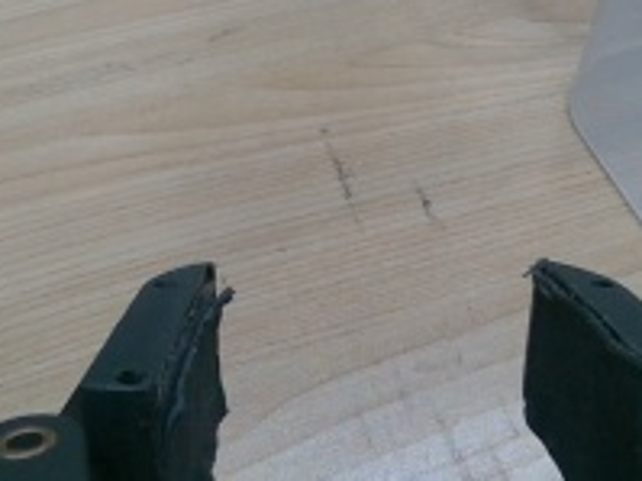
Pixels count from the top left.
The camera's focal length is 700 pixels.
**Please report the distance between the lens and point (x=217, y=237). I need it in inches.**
Approximately 8.1 in

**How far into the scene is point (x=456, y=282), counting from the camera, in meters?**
Approximately 0.196 m

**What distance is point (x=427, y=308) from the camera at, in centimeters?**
Approximately 19.2 cm

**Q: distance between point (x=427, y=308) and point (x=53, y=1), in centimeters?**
Approximately 18.5 cm

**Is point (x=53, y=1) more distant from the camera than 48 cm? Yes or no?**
No

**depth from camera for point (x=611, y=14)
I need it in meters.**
Approximately 0.193 m

